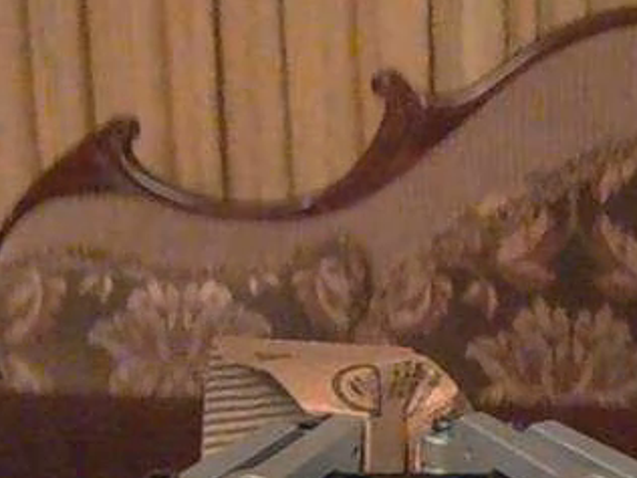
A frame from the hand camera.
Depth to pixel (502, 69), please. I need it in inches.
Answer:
I'd estimate 60.1 in.
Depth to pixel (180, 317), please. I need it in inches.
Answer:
I'd estimate 55.3 in.
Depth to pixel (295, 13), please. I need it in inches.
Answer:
I'd estimate 81.1 in.
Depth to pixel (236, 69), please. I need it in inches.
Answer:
I'd estimate 83.3 in.
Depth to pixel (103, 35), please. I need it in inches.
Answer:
I'd estimate 84.7 in.
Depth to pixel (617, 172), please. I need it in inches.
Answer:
I'd estimate 49.2 in.
